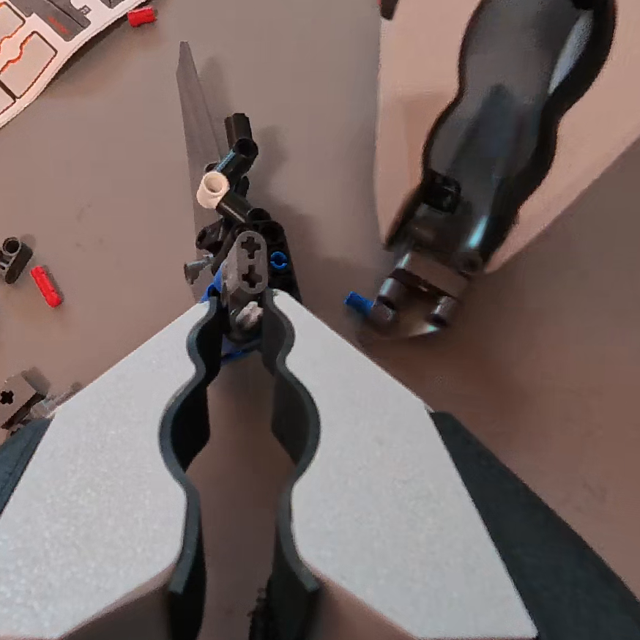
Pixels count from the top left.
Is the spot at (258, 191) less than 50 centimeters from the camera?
yes

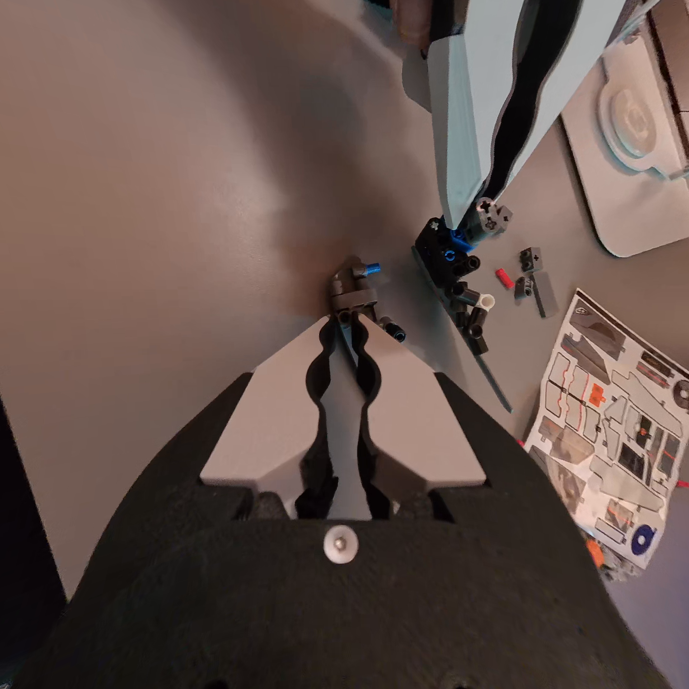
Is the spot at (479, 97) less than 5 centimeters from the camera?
no

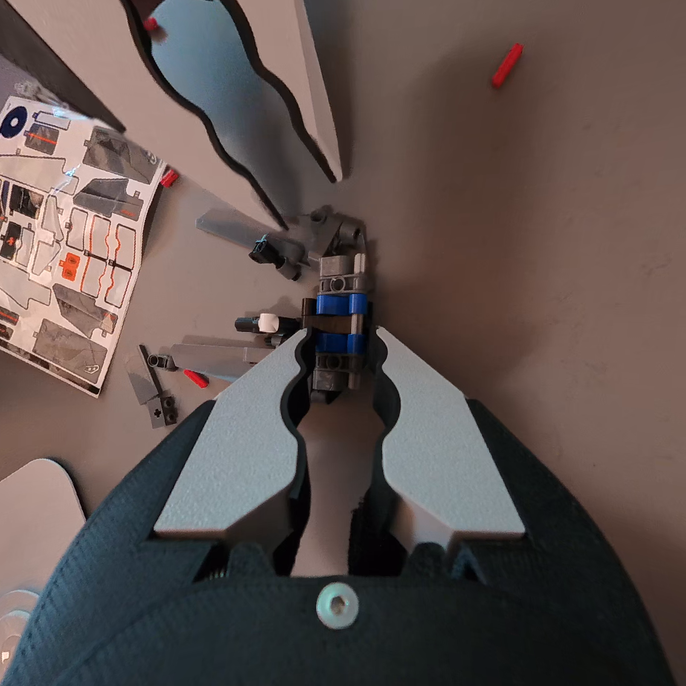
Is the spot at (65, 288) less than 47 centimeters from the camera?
yes

